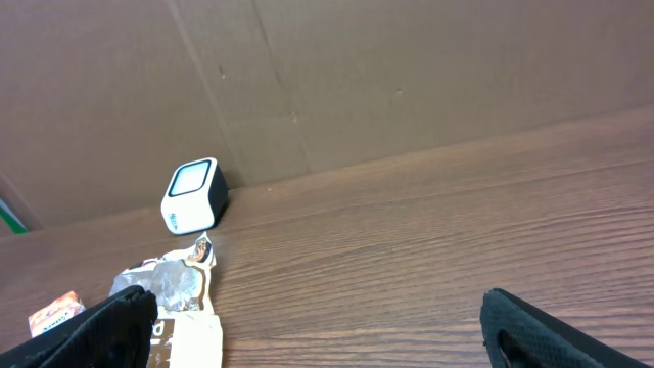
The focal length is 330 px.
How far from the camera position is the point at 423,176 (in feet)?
1.704

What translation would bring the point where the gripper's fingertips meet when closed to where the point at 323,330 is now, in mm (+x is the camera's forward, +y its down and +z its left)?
(218, 105, 0)

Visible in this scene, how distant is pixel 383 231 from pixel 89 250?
0.568 metres

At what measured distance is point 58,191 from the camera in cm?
79.3

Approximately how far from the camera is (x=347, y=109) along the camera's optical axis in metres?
0.589

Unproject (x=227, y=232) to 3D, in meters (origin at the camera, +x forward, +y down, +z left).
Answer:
(0.537, 0.081, 0.157)

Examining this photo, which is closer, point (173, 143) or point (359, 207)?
point (359, 207)

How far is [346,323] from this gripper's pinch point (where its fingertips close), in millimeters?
240

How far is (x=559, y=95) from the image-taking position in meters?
0.528

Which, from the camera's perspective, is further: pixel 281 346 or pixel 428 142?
pixel 428 142

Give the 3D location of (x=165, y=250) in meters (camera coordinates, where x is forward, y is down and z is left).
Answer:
(0.544, 0.113, 0.262)

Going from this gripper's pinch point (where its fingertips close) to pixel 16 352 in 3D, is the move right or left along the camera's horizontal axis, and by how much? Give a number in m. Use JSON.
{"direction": "left", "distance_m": 0.055}

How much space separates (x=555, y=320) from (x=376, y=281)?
28.7 cm

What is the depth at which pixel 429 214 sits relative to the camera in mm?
427

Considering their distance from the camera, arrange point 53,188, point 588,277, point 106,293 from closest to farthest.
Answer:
1. point 588,277
2. point 106,293
3. point 53,188

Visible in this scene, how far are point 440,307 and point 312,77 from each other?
42.0cm

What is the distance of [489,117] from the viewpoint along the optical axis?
0.560 m

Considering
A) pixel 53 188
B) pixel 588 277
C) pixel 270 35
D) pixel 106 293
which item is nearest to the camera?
pixel 588 277

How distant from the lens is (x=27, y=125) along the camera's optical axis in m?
0.714

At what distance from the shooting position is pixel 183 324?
0.315 meters

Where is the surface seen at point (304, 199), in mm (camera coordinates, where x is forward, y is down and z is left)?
(563, 29, 34)

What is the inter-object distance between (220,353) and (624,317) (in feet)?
1.086

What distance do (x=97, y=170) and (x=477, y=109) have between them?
0.799 metres

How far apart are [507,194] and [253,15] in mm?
465

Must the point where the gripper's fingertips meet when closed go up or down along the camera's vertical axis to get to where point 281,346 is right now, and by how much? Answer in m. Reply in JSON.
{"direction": "down", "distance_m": 0.119}

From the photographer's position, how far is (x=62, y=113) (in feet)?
2.251

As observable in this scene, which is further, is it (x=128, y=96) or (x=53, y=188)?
(x=53, y=188)
